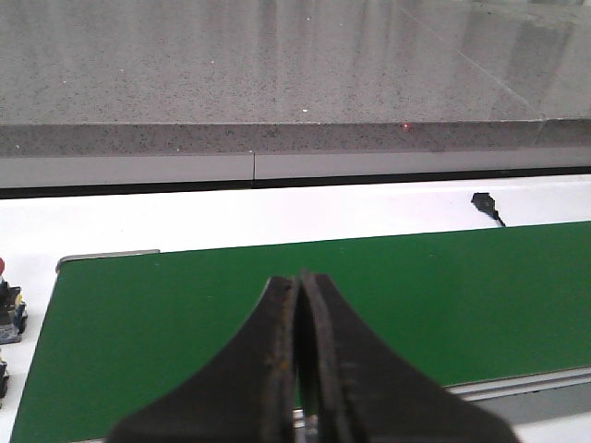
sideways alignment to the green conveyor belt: 16.0 centimetres to the right
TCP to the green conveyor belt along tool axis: 21.9 centimetres
